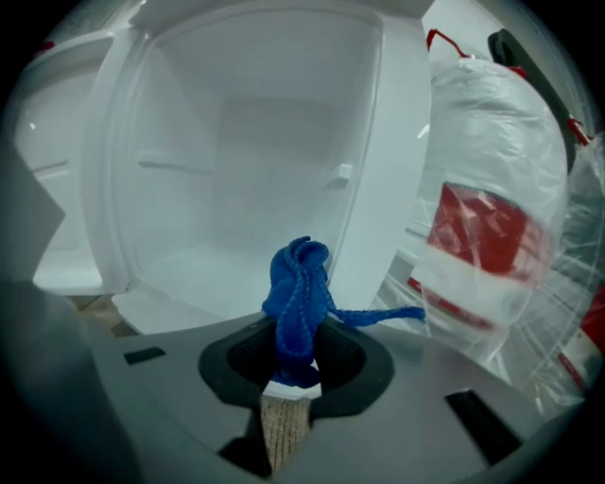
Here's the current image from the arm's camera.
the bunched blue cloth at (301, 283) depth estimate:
10.0 cm
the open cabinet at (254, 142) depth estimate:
20.9 cm
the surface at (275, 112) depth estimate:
18.6 cm
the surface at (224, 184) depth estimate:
23.2 cm
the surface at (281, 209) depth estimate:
23.9 cm
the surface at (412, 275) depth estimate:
11.3 cm
